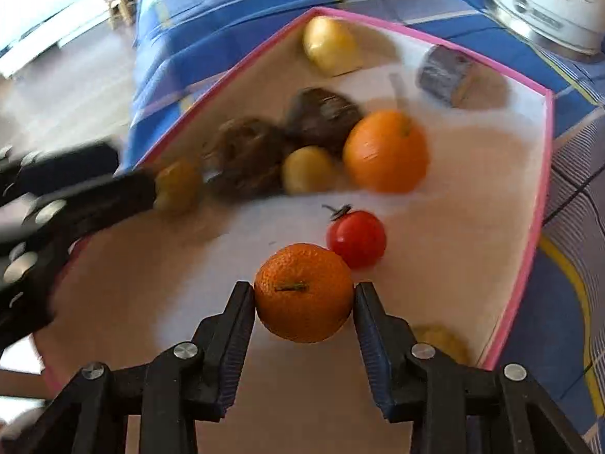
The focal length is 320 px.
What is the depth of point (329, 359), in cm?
12.8
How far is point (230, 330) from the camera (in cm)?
8.7
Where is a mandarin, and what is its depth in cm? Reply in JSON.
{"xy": [303, 292], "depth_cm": 10.7}
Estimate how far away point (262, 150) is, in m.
0.155
